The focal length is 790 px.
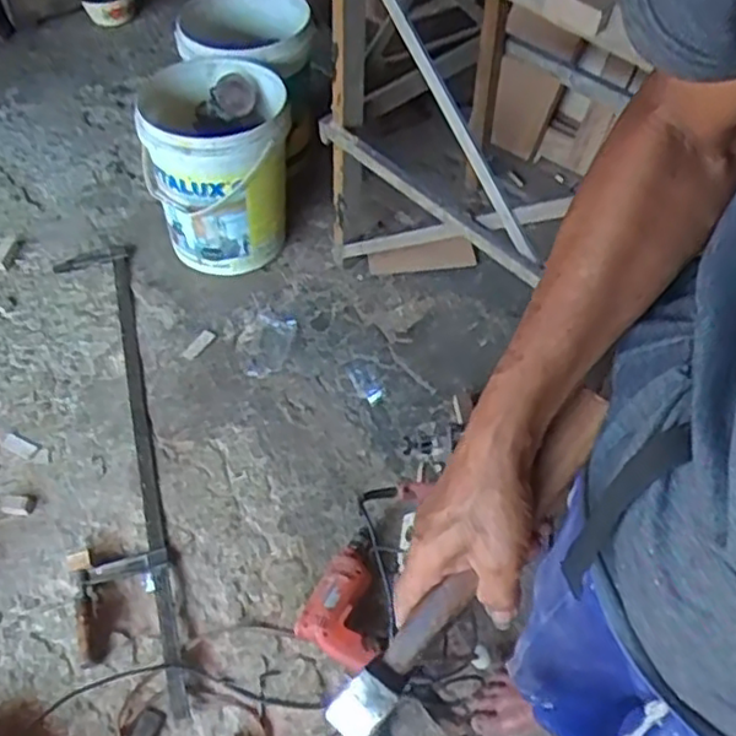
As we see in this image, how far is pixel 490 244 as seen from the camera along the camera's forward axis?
1296 mm

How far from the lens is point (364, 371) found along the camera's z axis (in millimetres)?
1581

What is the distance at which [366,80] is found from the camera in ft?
4.939

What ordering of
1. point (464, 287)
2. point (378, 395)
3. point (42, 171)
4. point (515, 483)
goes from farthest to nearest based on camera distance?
point (42, 171) → point (464, 287) → point (378, 395) → point (515, 483)

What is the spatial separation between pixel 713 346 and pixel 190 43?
5.277 ft

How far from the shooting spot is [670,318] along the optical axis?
46.3 cm

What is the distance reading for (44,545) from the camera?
1.348 meters

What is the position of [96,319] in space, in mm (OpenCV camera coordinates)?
(-575, -102, 1650)

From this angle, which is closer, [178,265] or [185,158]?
[185,158]

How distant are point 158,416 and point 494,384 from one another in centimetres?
115.7

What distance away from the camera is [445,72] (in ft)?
5.404

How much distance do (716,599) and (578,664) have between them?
1.372 feet

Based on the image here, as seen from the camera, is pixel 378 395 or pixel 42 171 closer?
pixel 378 395

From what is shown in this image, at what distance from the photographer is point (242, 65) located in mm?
1659

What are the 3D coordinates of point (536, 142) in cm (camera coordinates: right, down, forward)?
(42.4, -56.6, 201.5)

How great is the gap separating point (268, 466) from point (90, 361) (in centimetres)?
45.6

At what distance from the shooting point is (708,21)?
0.307m

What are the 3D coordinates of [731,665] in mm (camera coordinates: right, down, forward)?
(173, 142, 376)

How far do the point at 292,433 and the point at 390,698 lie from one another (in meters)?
1.001

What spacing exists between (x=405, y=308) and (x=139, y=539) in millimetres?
723

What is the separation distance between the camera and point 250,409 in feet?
4.978

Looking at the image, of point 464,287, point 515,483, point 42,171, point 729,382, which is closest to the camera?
point 729,382
